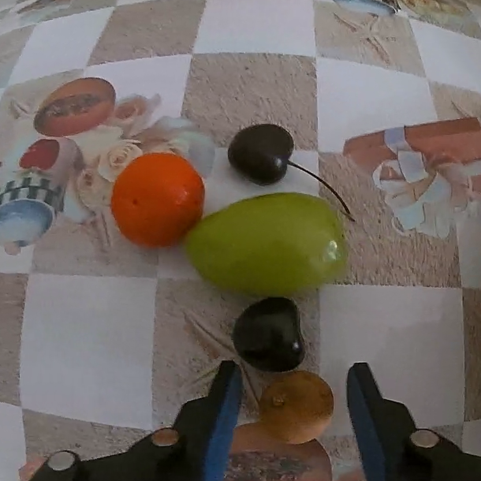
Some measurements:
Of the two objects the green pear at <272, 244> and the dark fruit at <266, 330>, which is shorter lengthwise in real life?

The dark fruit

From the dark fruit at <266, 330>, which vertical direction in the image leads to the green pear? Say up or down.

Up

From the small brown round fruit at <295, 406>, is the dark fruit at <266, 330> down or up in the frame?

Up

